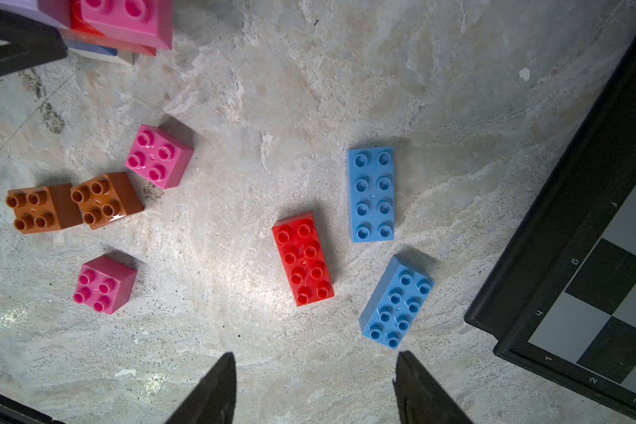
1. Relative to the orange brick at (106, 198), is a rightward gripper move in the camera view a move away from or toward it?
away from
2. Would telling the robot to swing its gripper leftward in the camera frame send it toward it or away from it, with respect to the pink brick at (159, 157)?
toward it
